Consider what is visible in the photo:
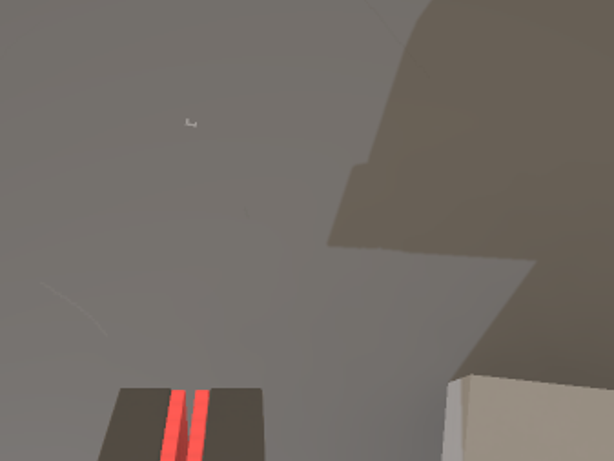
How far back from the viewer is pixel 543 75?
0.145 meters

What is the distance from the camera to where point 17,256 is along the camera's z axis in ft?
0.476

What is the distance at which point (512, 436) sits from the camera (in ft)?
0.344

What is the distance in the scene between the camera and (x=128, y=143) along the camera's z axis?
147mm

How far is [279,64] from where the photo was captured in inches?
5.83

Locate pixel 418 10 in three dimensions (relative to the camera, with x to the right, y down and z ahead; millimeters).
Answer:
(17, -34, 148)

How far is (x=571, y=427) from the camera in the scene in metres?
0.105

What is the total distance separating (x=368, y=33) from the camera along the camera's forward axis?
0.148 meters

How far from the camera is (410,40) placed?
5.80 inches

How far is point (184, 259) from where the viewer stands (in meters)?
0.143
